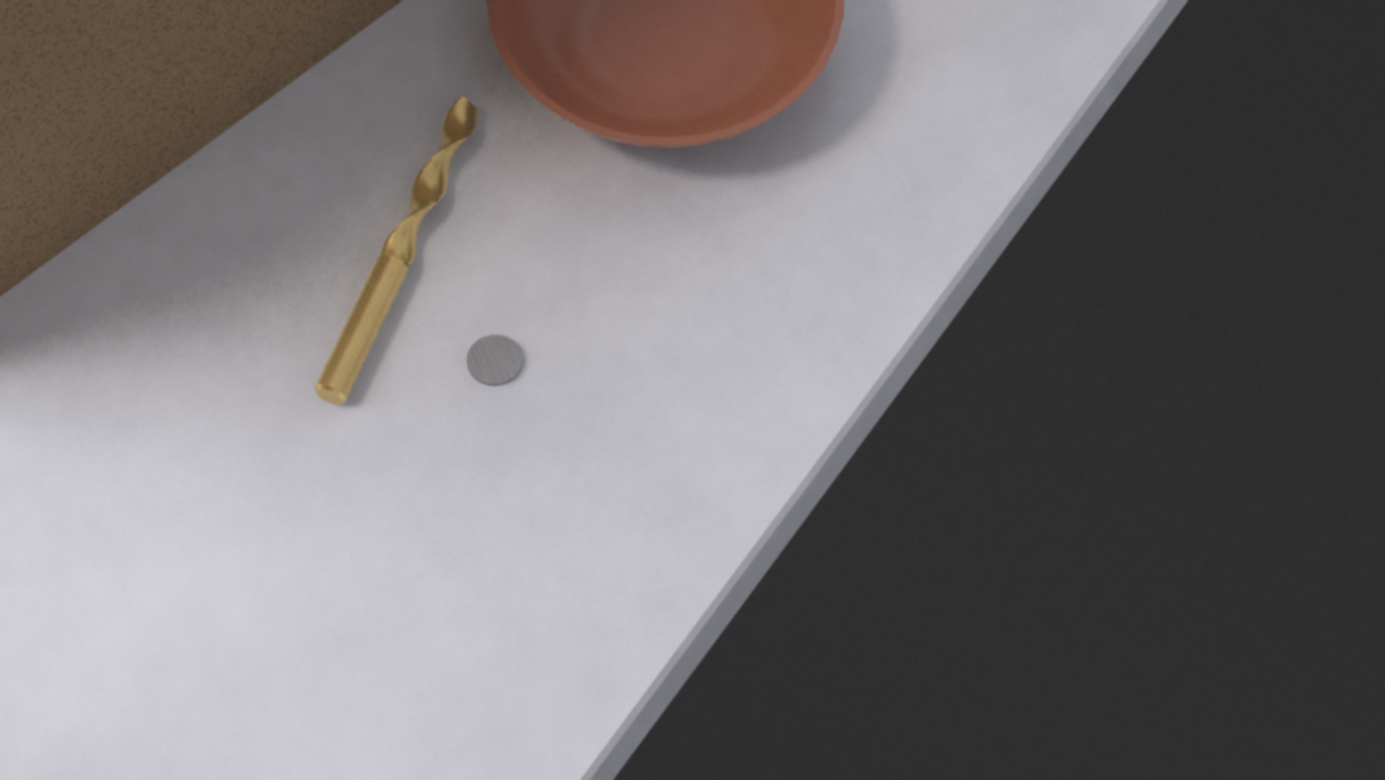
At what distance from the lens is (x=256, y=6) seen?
93.7 centimetres

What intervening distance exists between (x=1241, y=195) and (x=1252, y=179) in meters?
0.02

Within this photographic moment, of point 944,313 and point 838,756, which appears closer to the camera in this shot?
point 944,313

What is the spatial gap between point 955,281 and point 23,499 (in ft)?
1.01

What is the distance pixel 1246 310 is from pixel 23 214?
3.965ft

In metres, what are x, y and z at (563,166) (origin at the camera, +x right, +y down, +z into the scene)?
(-0.043, -0.075, 0.970)

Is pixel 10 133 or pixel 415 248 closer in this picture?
pixel 10 133

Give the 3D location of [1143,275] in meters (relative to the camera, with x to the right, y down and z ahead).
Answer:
(0.310, -0.079, 1.986)

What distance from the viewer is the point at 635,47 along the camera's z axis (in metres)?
0.99

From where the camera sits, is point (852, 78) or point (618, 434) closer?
point (618, 434)

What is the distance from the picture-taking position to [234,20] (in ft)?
3.06

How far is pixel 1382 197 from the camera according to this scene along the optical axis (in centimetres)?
201.9

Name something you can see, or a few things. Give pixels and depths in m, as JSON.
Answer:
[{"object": "coin", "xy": [495, 360], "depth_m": 0.932}]

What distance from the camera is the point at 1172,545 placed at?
188.8 cm

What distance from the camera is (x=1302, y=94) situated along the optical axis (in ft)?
6.76

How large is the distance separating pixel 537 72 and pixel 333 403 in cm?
13.5

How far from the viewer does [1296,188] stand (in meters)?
2.02

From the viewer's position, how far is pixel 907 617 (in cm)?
186.1
